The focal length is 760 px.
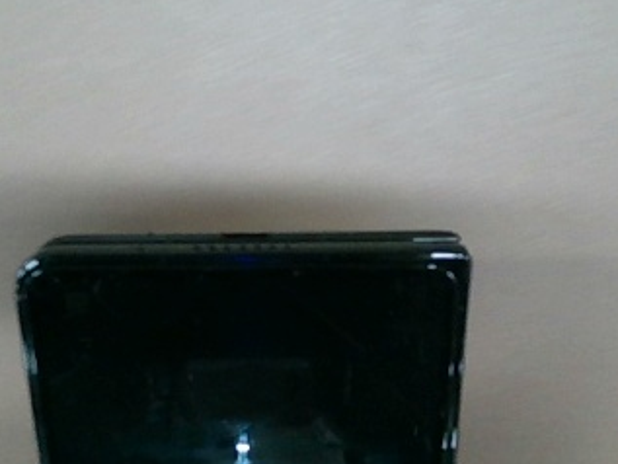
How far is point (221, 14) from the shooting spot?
0.16 meters

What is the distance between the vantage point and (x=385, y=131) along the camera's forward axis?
16.5cm

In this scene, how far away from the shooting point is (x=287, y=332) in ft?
0.42

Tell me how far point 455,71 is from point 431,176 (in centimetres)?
2.3

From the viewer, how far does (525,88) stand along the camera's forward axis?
0.17 m

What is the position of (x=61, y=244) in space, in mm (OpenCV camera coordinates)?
(-44, 2, 133)

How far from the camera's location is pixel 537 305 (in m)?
0.17

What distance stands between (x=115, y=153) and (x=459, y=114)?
0.246 ft

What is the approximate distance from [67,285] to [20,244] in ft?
0.15

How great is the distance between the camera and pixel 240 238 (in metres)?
0.13

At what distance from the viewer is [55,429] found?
13.1 cm

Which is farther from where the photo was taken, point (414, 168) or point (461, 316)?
point (414, 168)

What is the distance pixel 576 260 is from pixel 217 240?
0.284 feet

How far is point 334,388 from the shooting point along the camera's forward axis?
0.13 m

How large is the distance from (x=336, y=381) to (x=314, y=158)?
5.6 centimetres

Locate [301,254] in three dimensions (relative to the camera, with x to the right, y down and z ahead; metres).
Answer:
(-0.001, 0.004, 0.126)

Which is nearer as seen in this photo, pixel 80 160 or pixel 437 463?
pixel 437 463

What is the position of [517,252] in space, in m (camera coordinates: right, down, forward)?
(0.047, 0.005, 0.170)

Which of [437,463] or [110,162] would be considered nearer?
[437,463]

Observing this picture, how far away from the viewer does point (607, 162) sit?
16.8 centimetres
